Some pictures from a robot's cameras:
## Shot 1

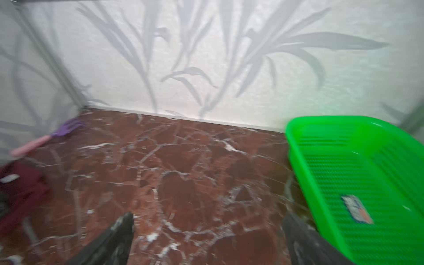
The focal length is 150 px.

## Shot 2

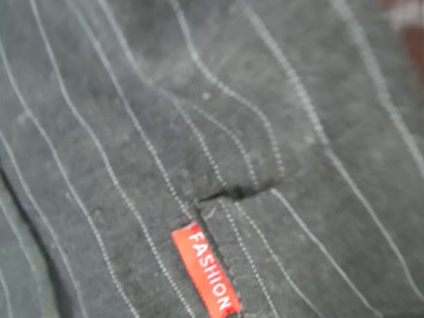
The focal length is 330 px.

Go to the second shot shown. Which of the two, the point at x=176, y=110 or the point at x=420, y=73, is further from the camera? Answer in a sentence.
I'd go with the point at x=176, y=110.
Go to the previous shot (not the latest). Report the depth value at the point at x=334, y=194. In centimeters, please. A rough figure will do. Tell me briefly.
35 centimeters from the camera.
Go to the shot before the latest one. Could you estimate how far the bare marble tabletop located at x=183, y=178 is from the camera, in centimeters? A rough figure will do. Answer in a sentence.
It's about 40 centimeters away.
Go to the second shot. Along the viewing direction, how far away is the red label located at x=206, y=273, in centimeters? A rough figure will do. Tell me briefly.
Maybe 10 centimeters.
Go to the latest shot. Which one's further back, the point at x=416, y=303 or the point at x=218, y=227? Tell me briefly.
Looks like the point at x=218, y=227.
